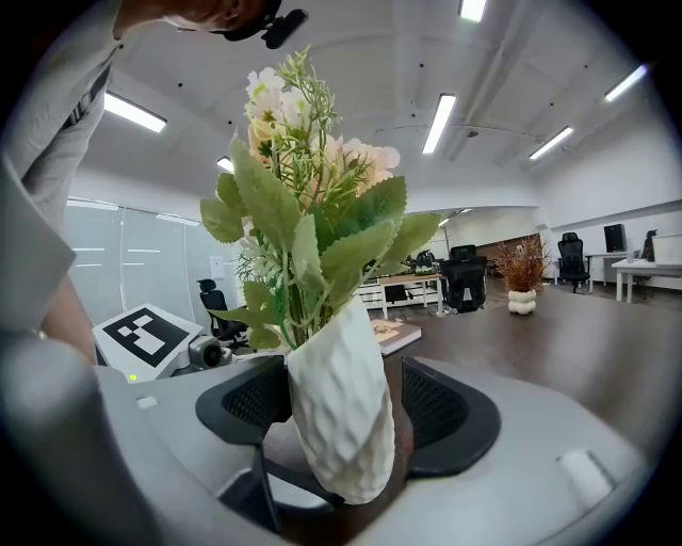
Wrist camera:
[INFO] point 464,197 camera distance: 2.9m
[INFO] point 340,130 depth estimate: 2.4m
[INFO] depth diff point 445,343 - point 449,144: -2.1m
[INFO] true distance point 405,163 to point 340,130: 1.7m
